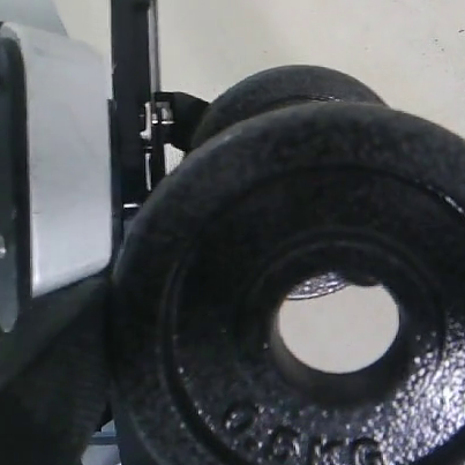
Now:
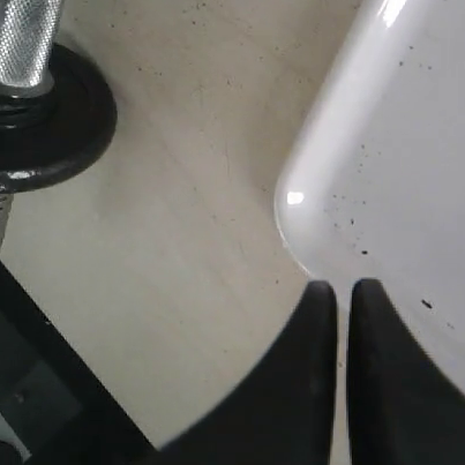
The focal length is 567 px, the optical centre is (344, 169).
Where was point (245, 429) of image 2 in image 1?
on the gripper
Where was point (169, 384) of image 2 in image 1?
out of view
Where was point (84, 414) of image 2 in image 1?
out of view
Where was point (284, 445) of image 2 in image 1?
on the gripper
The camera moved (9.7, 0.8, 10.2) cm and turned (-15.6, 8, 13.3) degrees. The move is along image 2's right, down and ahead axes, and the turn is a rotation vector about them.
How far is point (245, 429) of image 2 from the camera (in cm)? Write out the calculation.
Match in image 1: it moves with the camera, so can't triangulate
Depth ≈ 6.6 cm
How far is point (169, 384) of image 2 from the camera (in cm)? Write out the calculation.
Match in image 1: out of view, so can't triangulate
Depth ≈ 31.1 cm
